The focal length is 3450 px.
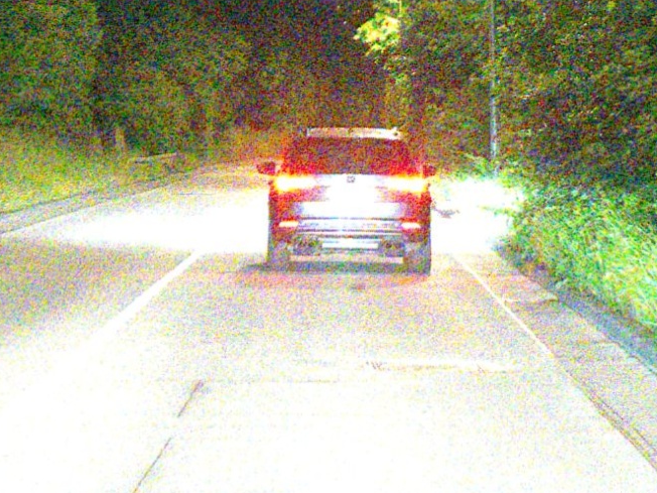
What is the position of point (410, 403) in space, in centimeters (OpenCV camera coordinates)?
(46, 88, 1944)

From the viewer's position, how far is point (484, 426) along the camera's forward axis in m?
18.1

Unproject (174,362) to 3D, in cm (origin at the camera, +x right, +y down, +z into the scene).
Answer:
(-101, 76, 2277)

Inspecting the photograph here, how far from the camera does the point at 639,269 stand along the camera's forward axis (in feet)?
90.4

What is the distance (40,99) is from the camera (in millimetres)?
76807

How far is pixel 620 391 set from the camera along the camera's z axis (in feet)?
67.4

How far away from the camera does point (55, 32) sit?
68.2 metres

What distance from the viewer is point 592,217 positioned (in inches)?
1287

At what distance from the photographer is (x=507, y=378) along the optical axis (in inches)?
854

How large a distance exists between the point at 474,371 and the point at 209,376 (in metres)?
1.78

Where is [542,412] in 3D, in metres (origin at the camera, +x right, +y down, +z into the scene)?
(1.18, 0.91, 19.08)

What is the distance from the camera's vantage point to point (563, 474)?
15672mm

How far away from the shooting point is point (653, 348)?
24.2 m
